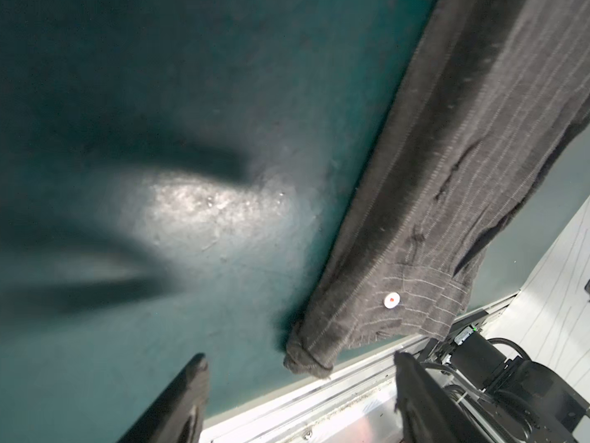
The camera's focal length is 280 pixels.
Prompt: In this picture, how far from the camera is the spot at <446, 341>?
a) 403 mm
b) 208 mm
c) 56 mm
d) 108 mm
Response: a

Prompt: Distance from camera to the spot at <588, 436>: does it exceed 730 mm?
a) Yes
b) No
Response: b

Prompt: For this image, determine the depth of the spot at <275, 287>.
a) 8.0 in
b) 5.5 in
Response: b

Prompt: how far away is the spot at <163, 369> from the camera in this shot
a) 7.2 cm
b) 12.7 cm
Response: b

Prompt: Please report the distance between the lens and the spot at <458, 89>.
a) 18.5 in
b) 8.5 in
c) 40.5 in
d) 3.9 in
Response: d

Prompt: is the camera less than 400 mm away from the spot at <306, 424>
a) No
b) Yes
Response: b

